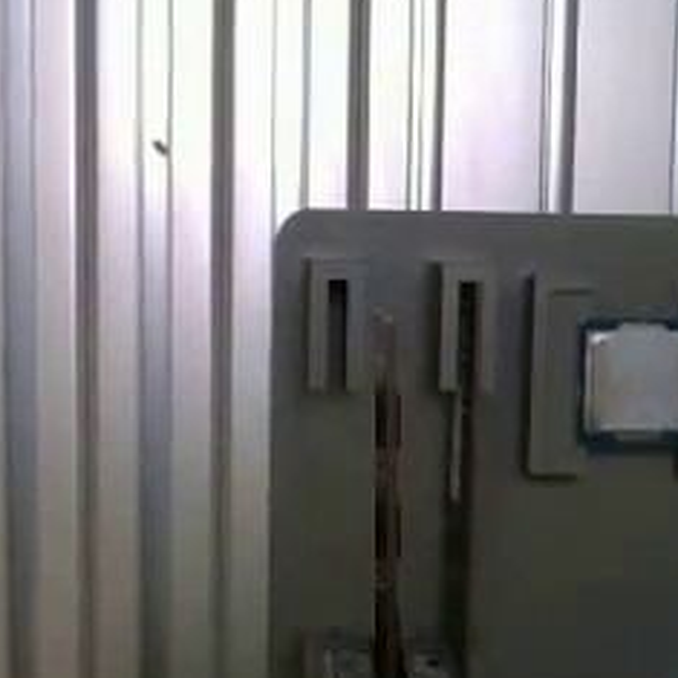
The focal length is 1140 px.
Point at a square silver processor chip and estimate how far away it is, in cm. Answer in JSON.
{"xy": [636, 362], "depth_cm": 32.2}
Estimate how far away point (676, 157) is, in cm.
33.7
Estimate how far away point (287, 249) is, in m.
0.327
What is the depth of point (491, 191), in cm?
33.5
